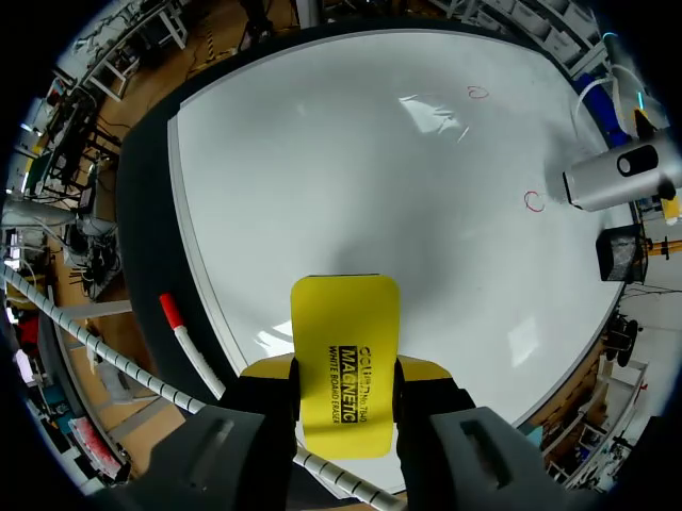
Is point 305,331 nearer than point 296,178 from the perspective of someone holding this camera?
Yes

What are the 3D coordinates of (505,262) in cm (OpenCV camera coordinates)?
(15.5, 0.2, 18.0)

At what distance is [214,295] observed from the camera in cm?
17.6

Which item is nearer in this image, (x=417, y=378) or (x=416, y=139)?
(x=417, y=378)

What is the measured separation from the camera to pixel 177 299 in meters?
0.179

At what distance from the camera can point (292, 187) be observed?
0.181m

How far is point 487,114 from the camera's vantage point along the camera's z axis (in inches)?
7.42

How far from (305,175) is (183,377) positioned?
9.90 inches

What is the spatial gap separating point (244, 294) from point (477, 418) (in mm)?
183

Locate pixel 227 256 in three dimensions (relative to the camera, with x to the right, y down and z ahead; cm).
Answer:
(-10.5, -0.4, 17.8)

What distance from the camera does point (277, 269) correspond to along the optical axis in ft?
0.583

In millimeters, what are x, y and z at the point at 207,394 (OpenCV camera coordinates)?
(-151, 144, 176)

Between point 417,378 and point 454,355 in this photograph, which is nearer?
point 417,378

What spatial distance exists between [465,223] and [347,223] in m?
0.106

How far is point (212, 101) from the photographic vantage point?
0.187m

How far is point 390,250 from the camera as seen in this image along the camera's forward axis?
179 millimetres

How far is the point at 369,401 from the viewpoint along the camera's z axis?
0.087 metres

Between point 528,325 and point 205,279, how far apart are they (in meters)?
0.330

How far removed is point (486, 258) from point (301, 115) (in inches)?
8.85

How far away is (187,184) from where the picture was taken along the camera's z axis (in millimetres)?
181

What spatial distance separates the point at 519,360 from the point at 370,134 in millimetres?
283
